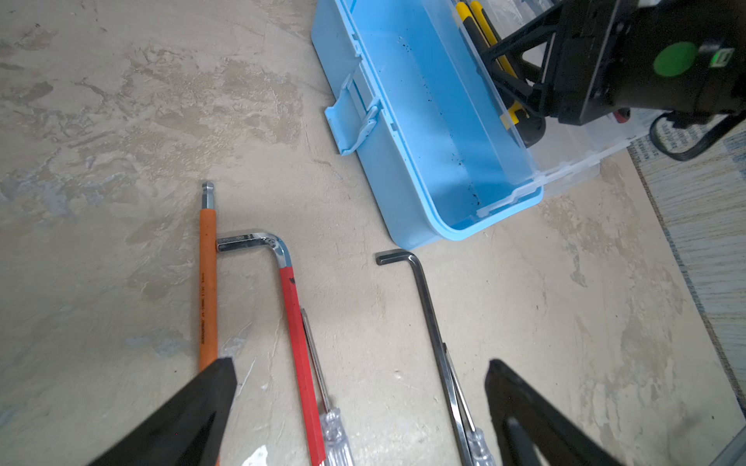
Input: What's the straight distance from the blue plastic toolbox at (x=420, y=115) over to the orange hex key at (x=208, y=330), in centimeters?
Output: 30.1 cm
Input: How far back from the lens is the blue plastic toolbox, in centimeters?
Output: 32.3 cm
